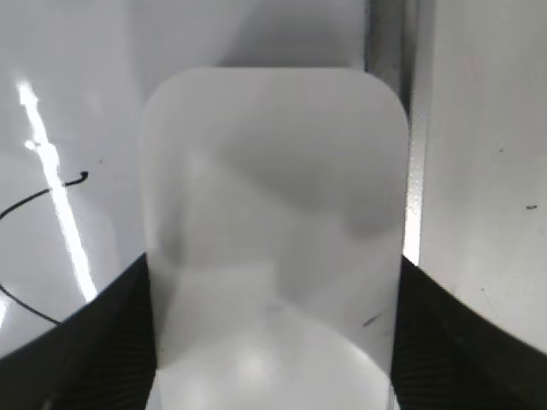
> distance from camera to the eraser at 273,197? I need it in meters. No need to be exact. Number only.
0.09
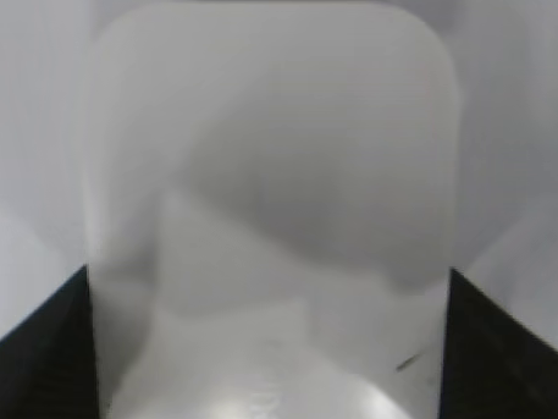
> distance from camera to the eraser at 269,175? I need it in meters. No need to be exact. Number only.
0.09
